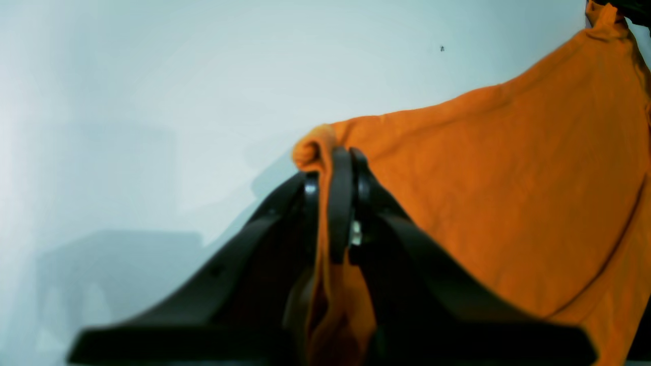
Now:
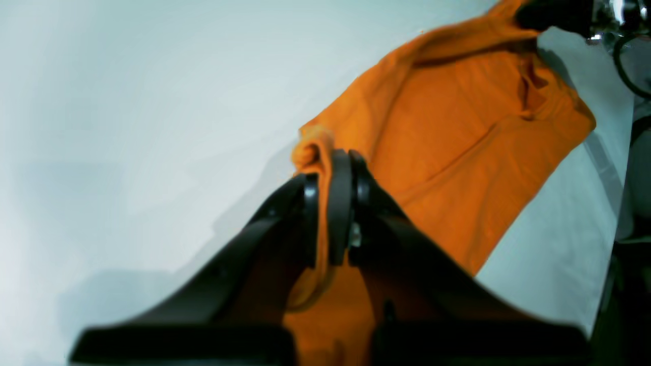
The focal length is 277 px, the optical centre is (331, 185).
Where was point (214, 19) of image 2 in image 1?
out of view
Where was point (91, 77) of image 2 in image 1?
out of view
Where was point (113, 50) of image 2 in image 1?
out of view
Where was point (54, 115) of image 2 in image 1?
out of view
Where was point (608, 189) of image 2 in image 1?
out of view
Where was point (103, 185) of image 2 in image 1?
out of view
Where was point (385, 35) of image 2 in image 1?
out of view
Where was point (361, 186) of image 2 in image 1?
on the gripper
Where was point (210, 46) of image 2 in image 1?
out of view
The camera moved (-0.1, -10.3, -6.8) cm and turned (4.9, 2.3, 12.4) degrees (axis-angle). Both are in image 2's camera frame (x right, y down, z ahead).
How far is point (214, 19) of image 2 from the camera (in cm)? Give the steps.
Match in image 1: out of view, so can't triangulate
Depth ≈ 22.9 cm
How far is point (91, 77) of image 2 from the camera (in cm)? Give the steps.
Match in image 1: out of view, so can't triangulate
Depth ≈ 18.1 cm
